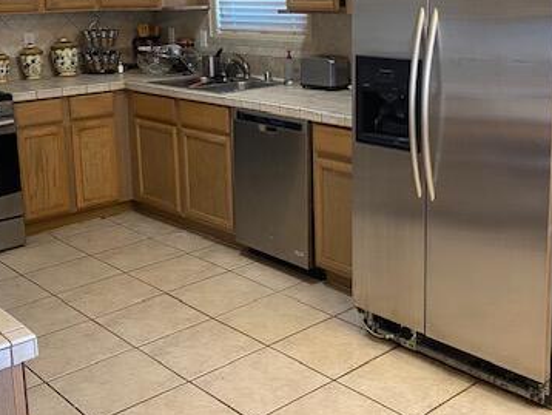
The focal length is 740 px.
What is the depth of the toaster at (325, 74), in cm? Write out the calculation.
Opposite edges: (299, 72), (350, 72)
True span: about 28.6 cm
Span in pixels = 350 - 299 = 51 px
Depth = focal length * true span / span in pixels = 740 * 28.6 / 51 = 415.0 cm
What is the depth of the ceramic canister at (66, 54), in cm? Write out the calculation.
Opposite edges: (64, 37), (64, 76)
True span: about 26.3 cm
Span in pixels = 76 - 37 = 39 px
Depth = focal length * true span / span in pixels = 740 * 26.3 / 39 = 499.0 cm
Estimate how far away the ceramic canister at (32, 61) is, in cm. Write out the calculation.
Opposite edges: (30, 43), (30, 79)
True span: about 24.0 cm
Span in pixels = 79 - 43 = 36 px
Depth = focal length * true span / span in pixels = 740 * 24.0 / 36 = 493.3 cm
